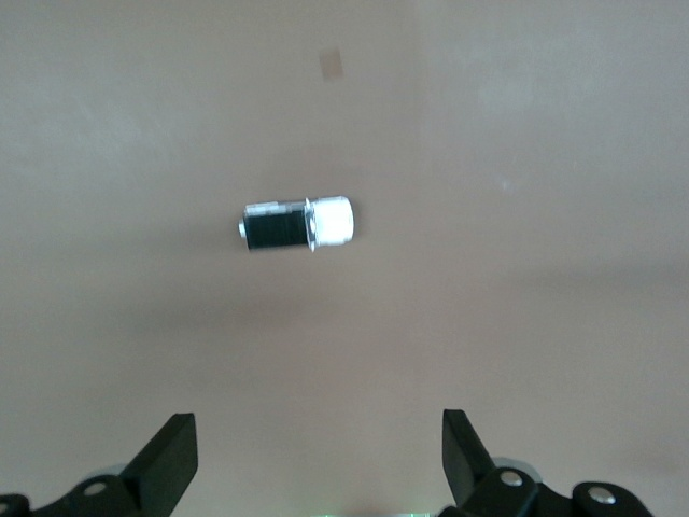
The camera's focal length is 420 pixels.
farther of the point at (434, 148) and the point at (290, 346)	point at (290, 346)
farther of the point at (170, 136) and the point at (86, 392)	point at (86, 392)
camera depth of the point at (627, 192) (inches)	19.4
3D dist the point at (626, 326) to the point at (290, 346) (inches)	17.5
the point at (626, 326) camera range (inches)	21.3
